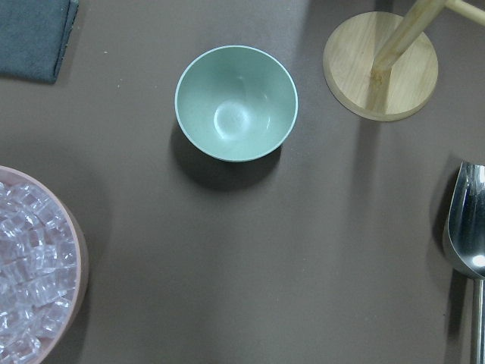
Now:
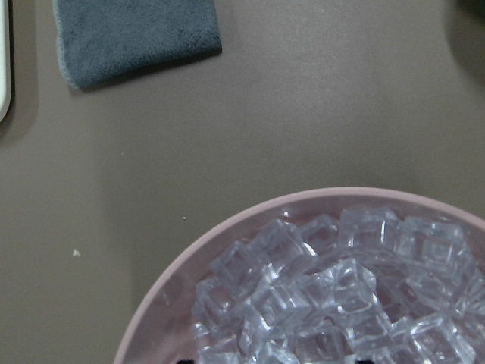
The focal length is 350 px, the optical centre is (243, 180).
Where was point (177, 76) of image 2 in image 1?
[22, 86]
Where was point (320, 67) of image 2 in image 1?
[101, 115]
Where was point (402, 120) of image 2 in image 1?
[128, 161]
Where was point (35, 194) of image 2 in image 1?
out of view
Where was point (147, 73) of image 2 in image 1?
[6, 76]
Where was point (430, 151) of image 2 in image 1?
[133, 183]
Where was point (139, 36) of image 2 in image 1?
[8, 55]
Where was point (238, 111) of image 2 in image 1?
[45, 120]
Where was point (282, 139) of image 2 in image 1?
[61, 145]
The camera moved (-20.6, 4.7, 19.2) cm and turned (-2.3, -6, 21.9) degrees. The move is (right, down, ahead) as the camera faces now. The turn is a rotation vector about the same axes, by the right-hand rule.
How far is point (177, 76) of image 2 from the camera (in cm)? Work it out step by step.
Match in image 1: (22, 86)
Lens distortion: small
Without the rotation = (22, 86) rotated by (2.3, 6, -21.9) degrees = (48, 155)
Shift in x = 48 - 177 = -129 px
Pixels from centre = 48 - 243 = -195 px
Depth = (focal length × move right - pixels from centre × move ahead) / shift = (350 × (-20.6) - (-195) × 19.2) / (-129) = (-7210 - (-3744)) / (-129) = -3466 / (-129) = 26.9 cm
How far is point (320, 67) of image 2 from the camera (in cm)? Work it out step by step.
Match in image 1: (101, 115)
Lens distortion: small
Without the rotation = (101, 115) rotated by (2.3, 6, -21.9) degrees = (125, 153)
Shift in x = 125 - 320 = -195 px
Pixels from centre = 125 - 243 = -118 px
Depth = (focal length × move right - pixels from centre × move ahead) / shift = (350 × (-20.6) - (-118) × 19.2) / (-195) = (-7210 - (-2265.6)) / (-195) = -4944.4 / (-195) = 25.4 cm
